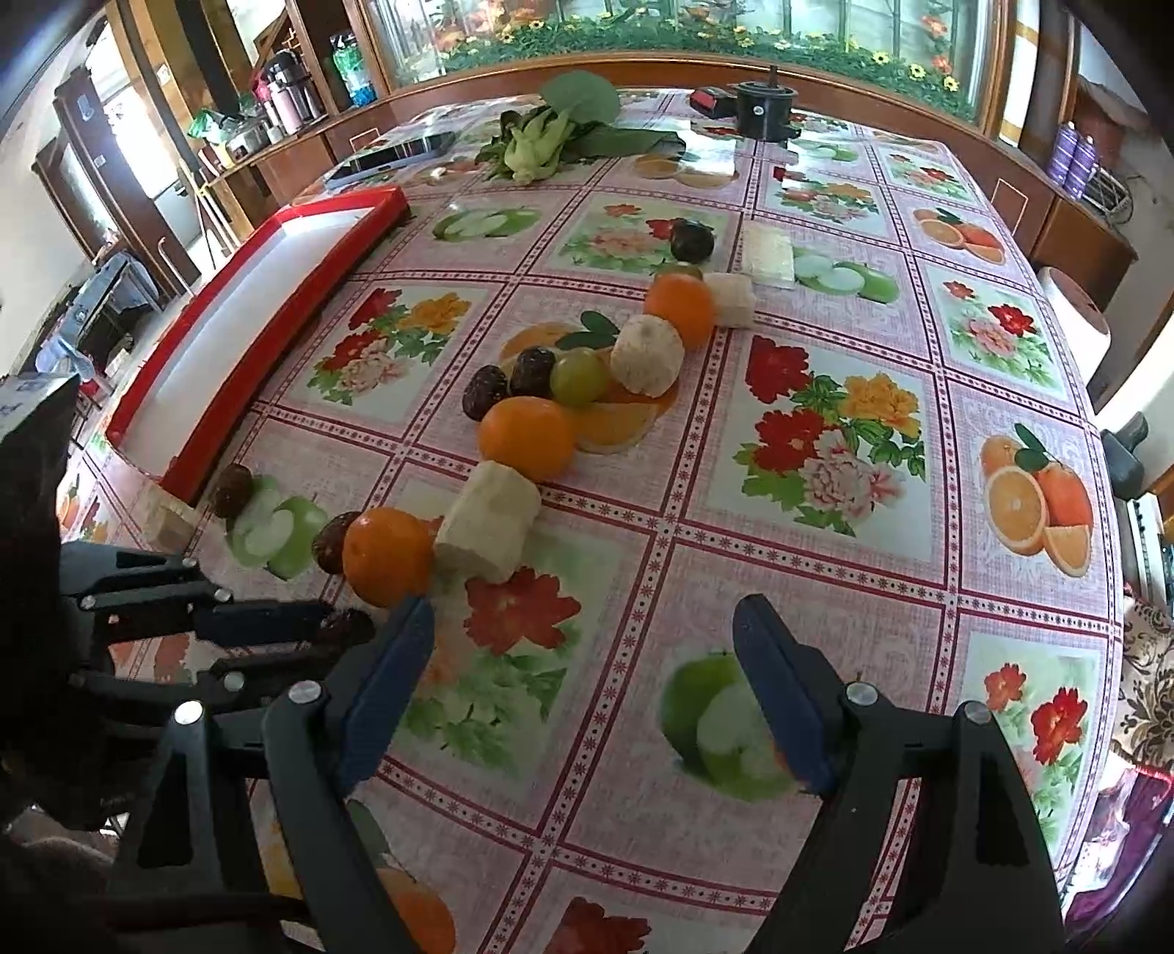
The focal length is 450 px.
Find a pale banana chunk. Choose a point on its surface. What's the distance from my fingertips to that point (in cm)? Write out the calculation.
Where the fingertips would meet: at (586, 608), depth ≈ 12.9 cm
Pale banana chunk: at (483, 531), depth ≈ 14.7 cm
Forward = object depth - fingertip depth = 14.7 - 12.9 = 1.8 cm
Right of the fingertips ≈ -3.4 cm
Down from the fingertips ≈ -2.1 cm
Straight-line distance = sqrt(forward^2 + right^2 + down^2) = sqrt(1.8^2 + (-3.4)^2 + (-2.1)^2) = 4.4 cm
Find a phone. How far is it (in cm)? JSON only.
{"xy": [389, 157], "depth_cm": 40.7}
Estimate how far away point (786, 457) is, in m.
0.170
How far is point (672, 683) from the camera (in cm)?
13.7
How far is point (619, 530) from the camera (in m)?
0.166
